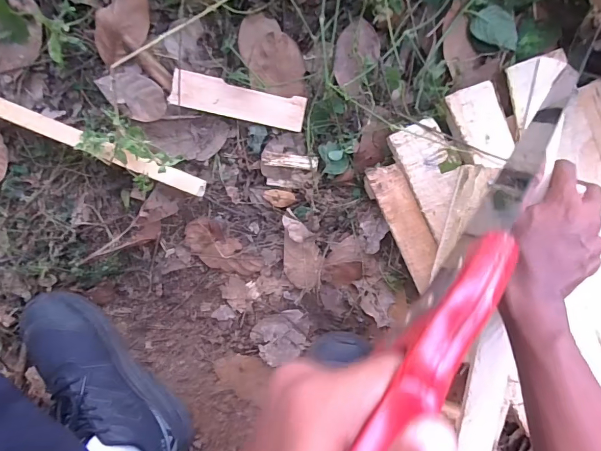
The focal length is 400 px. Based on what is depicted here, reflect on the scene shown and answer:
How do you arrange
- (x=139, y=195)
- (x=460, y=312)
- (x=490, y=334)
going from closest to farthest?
(x=460, y=312) < (x=490, y=334) < (x=139, y=195)

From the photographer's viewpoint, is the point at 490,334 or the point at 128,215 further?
the point at 128,215

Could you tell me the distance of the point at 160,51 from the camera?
0.436 metres

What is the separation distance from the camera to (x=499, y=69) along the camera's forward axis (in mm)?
419

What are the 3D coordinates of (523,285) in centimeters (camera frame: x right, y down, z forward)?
(17.1, 4.6, 30.8)

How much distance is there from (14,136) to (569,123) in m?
0.620

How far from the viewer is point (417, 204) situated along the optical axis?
437mm

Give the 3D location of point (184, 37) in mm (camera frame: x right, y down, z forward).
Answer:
(-125, -203, 433)

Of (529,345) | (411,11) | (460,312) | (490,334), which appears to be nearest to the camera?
(460,312)

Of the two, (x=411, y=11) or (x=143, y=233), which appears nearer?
(x=411, y=11)

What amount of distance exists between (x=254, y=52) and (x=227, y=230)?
20.2 centimetres

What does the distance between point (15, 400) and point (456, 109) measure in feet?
1.767

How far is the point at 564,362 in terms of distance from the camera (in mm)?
263

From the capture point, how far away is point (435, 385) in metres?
0.156

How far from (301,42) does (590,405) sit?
1.311 ft

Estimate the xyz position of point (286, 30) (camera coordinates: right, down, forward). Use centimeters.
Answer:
(-1.5, -21.4, 43.9)

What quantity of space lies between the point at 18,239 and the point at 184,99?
0.277m

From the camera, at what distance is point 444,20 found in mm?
413

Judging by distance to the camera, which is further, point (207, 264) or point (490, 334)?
point (207, 264)

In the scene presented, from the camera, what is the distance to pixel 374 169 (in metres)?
0.445

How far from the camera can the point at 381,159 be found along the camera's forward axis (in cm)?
46.2

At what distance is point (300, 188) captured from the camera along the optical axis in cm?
46.9

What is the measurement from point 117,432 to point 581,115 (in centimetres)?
59.4
